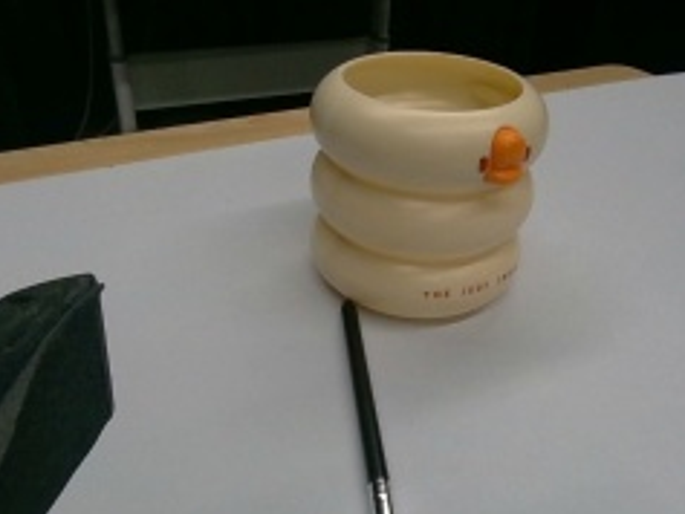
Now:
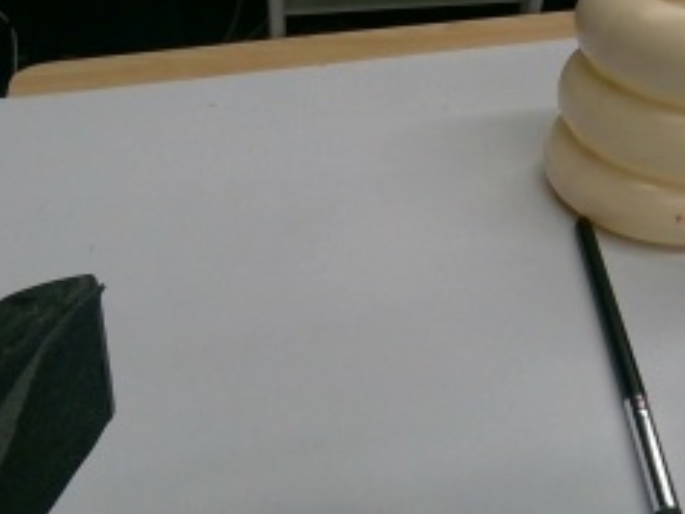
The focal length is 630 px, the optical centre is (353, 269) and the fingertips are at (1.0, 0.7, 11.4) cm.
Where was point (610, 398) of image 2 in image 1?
[357, 483]
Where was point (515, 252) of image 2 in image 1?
[280, 342]
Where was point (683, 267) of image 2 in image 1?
[440, 339]
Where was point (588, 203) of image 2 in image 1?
[348, 286]
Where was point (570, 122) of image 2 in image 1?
[324, 213]
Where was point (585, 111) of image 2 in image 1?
[332, 202]
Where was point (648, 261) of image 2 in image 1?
[409, 336]
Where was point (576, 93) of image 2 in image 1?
[323, 186]
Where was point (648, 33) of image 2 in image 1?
[364, 129]
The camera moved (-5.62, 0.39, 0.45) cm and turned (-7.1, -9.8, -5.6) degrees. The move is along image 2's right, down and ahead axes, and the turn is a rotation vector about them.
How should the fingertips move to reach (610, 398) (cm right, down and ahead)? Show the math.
Same point in image 1: (357, 483)
Lens distortion: small
Without the rotation = (357, 483) rotated by (7.1, 9.8, 5.6) degrees = (447, 406)
Disparity in x = 447 − 610 = -163 px
Pixels from centre = 447 − 353 = 94 px
Depth = (focal length × move right − pixels from centre × move ahead) / disparity = (630 × (-5.62) − 94 × 0.45) / (-163) = (-3540.6 − 42.3) / (-163) = -3582.9 / (-163) = 22.0 cm
Right of the camera = (x − centre x) × depth / focal length = (610 − 353) × 22.0 / 630 = 9.0 cm
Down from the camera = (y − centre y) × depth / focal length = (398 − 269) × 22.0 / 630 = 4.5 cm
From the fingertips = (right, down, depth) − fingertips = (9.0, 4.5, 22.0) − (1.0, 0.7, 11.4) = (8.0, 3.8, 10.6) cm
Is that point where the fingertips would close? no
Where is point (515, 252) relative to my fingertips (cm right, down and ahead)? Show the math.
Same point in image 1: (280, 342)
Lens distortion: small
Without the rotation = (280, 342) rotated by (7.1, 9.8, 5.6) degrees = (385, 261)
Disparity in x = 385 − 515 = -130 px
Pixels from centre = 385 − 353 = 32 px
Depth = (focal length × move right − pixels from centre × move ahead) / disparity = (630 × (-5.62) − 32 × 0.45) / (-130) = (-3540.6 − 14.4) / (-130) = -3555 / (-130) = 27.3 cm
Right of the camera = (x − centre x) × depth / focal length = (515 − 353) × 27.3 / 630 = 7.0 cm
Down from the camera = (y − centre y) × depth / focal length = (252 − 269) × 27.3 / 630 = -0.7 cm
From the fingertips = (right, down, depth) − fingertips = (7.0, -0.7, 27.3) − (1.0, 0.7, 11.4) = (6.0, -1.4, 15.9) cm
Is that point where the fingertips would close? no
